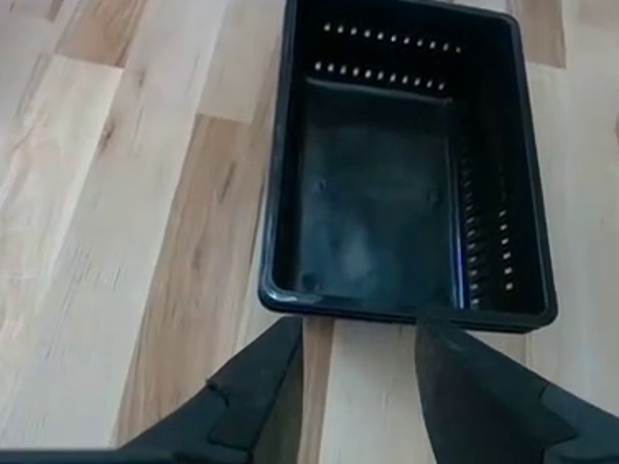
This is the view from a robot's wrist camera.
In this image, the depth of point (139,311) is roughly 24.3cm.
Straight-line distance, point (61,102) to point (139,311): 12.1cm.
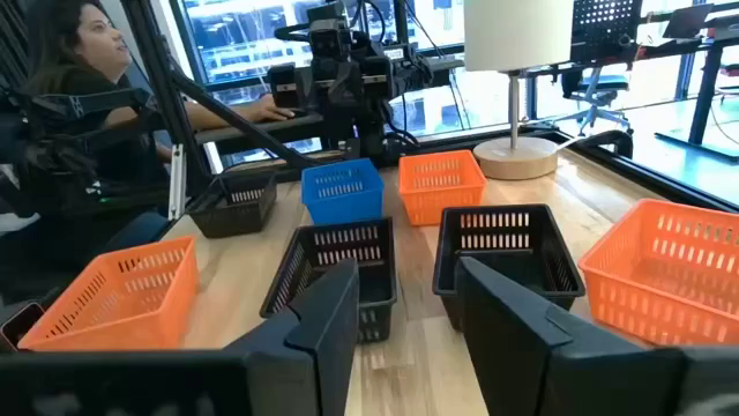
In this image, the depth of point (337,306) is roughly 7.3cm.
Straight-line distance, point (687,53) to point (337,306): 322.0cm.
